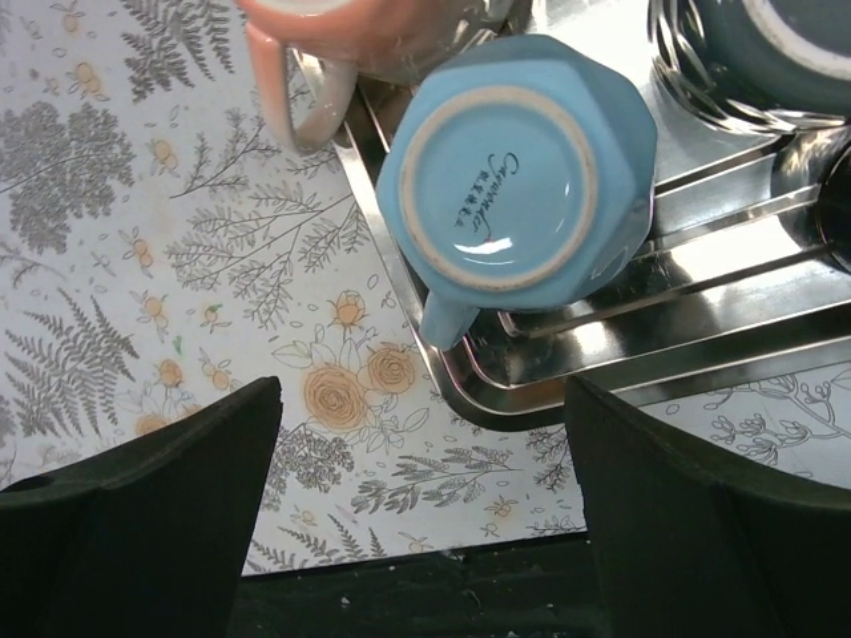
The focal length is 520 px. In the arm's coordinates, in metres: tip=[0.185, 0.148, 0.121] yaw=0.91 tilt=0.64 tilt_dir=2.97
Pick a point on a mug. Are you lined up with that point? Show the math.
Mug: pixel (515, 189)
Where the gripper would land if it went straight down: (463, 341)
Offset right in the image ≈ 0.024 m
Offset up in the image ≈ 0.057 m
Image right, in the arm's axes = (cos(yaw), sin(yaw)) = (cos(0.91), sin(0.91)) = (0.614, 0.790)
Image up, in the arm's axes = (-sin(yaw), cos(yaw)) = (-0.790, 0.614)
Move = offset right × image right + offset up × image up = 0.024 × (0.614, 0.790) + 0.057 × (-0.790, 0.614) = (-0.030, 0.054) m
Goal = tip + move = (0.185, 0.148) + (-0.030, 0.054) = (0.155, 0.202) m
Distance to move = √((-0.030)² + 0.054²) = 0.062 m
Lined up (within 0.02 m)? 0.062 ≥ 0.02, so no
